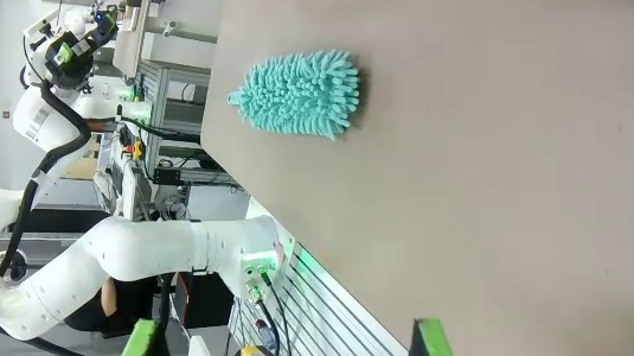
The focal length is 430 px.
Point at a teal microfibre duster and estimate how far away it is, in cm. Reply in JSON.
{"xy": [303, 94], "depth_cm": 55.0}
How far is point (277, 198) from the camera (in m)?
0.68
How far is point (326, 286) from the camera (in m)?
0.80
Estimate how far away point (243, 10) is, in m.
0.81
